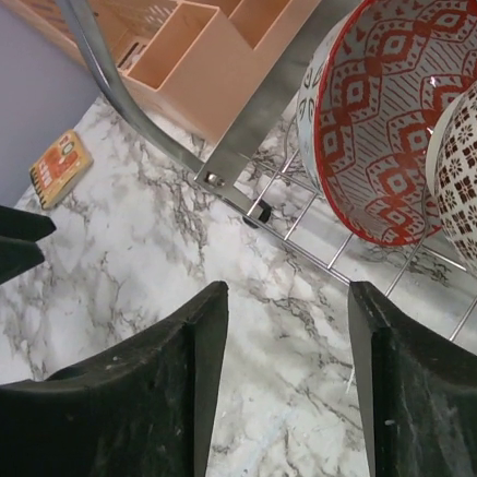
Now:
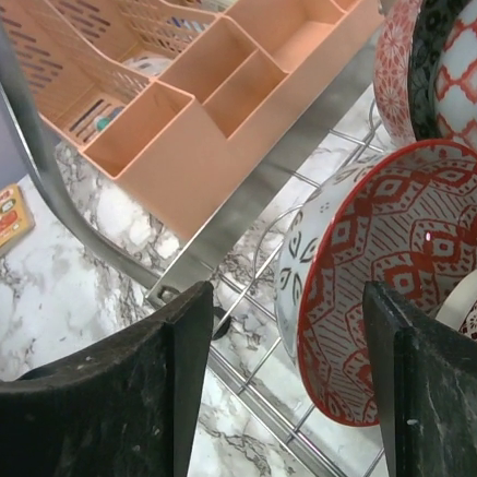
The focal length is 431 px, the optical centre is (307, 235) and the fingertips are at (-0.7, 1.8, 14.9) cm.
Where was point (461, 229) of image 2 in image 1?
[465, 79]
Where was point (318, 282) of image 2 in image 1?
[338, 138]
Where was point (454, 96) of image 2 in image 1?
out of view
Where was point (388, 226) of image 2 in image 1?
[398, 86]
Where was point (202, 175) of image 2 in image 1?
[232, 86]
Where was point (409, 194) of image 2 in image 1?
[415, 51]
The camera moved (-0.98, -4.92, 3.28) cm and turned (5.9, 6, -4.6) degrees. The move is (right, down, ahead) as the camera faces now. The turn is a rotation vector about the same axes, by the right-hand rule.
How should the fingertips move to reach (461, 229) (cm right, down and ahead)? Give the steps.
Same point in image 1: (465, 79)
Lens distortion: small
Corrected for the turn = (465, 79) rotated by (-5.9, -6, 4.6) degrees = (421, 142)
Shift in y = 142 − 229 = -87 px
Pixels from centre = 142 − 235 = -93 px
Depth = (focal length × move down − pixels from centre × move ahead) / shift = (431 × (-4.92) − (-93) × 3.28) / (-87) = (-2120.52 − (-305.04)) / (-87) = -1815.48 / (-87) = 20.9 cm
Right of the camera = (x − centre x) × depth / focal length = (461 − 307) × 20.9 / 431 = 7.5 cm
Down from the camera = (y − centre y) × depth / focal length = (229 − 235) × 20.9 / 431 = -0.3 cm
Offset = (right, down, depth) − fingertips = (7.5, -0.3, 20.9) − (-0.7, 1.8, 14.9) = (8.2, -2.1, 6.0) cm
Between the fingers? no
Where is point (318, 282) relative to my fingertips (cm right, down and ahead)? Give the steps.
Same point in image 1: (338, 138)
Lens distortion: small
Corrected for the turn = (338, 138) rotated by (-5.9, -6, 4.6) degrees = (298, 185)
Shift in y = 185 − 282 = -97 px
Pixels from centre = 185 − 235 = -50 px
Depth = (focal length × move down − pixels from centre × move ahead) / shift = (431 × (-4.92) − (-50) × 3.28) / (-97) = (-2120.52 − (-164)) / (-97) = -1956.52 / (-97) = 20.2 cm
Right of the camera = (x − centre x) × depth / focal length = (318 − 307) × 20.2 / 431 = 0.5 cm
Down from the camera = (y − centre y) × depth / focal length = (282 − 235) × 20.2 / 431 = 2.2 cm
Offset = (right, down, depth) − fingertips = (0.5, 2.2, 20.2) − (-0.7, 1.8, 14.9) = (1.2, 0.4, 5.3) cm
Between the fingers? no
